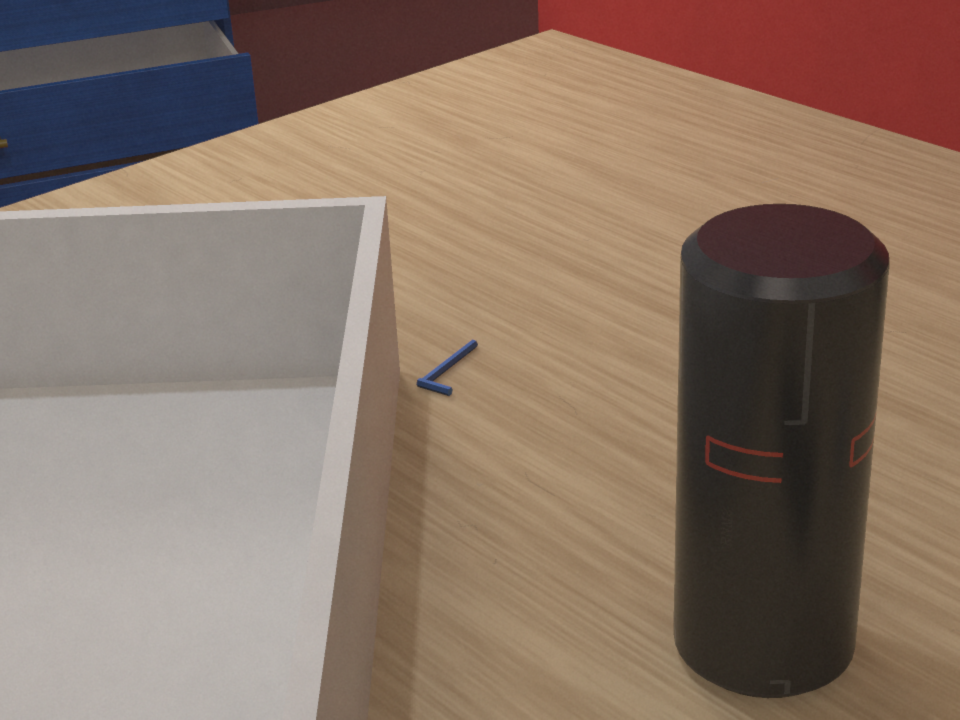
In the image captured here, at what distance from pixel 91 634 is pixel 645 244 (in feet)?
1.086

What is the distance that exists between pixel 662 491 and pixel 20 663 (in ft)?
0.714

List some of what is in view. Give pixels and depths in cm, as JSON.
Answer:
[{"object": "hex key", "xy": [443, 368], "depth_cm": 62.9}]

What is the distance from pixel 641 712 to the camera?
0.456 metres

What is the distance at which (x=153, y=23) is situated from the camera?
7.526 ft

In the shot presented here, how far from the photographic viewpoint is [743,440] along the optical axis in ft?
1.362

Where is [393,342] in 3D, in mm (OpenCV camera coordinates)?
(-33, -7, 606)

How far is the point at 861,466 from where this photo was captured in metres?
0.427

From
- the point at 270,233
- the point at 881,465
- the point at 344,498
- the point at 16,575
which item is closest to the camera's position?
the point at 344,498

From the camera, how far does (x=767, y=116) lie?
85.5 cm

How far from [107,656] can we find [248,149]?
415 millimetres

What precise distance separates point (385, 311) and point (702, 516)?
0.582ft

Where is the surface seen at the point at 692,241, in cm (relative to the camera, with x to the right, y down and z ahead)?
(5.5, -3.1, 41.7)

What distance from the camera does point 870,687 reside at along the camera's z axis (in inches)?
18.16

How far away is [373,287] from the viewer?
0.531m

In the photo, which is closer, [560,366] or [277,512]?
[277,512]

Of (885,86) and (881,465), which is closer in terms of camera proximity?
(881,465)

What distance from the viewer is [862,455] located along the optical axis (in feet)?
1.395
